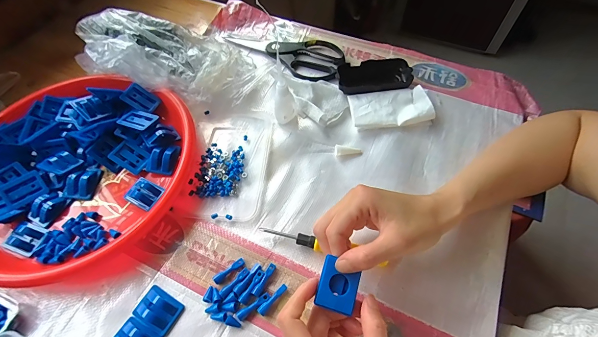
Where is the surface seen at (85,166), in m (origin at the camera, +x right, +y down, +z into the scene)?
(-0.290, -0.002, 0.411)

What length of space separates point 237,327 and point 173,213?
157mm

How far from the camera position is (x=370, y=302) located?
0.854 feet

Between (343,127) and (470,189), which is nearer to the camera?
(470,189)

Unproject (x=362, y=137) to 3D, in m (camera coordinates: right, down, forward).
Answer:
(0.090, -0.045, 0.430)

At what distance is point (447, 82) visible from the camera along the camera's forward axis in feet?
1.59

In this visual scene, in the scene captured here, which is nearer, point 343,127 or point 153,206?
point 153,206

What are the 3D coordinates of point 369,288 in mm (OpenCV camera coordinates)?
(75, 128, 322)

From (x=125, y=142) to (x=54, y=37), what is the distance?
0.36 meters

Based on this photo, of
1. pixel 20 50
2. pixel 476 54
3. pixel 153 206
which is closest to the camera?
pixel 153 206

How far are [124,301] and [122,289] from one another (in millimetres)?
14

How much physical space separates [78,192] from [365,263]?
367mm

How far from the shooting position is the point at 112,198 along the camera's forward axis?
15.31 inches

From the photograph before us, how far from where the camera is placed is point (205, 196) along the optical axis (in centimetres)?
38.4

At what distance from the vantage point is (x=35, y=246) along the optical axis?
0.36 m

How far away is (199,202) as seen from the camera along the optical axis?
1.253ft

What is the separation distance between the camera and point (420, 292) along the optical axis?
0.32 metres

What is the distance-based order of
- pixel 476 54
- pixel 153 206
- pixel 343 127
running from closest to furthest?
pixel 153 206 < pixel 343 127 < pixel 476 54

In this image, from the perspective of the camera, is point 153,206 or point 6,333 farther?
point 153,206

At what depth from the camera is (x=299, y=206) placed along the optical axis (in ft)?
1.24

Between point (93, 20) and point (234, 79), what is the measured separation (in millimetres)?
242

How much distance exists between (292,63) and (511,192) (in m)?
0.36

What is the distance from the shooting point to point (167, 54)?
1.507 feet
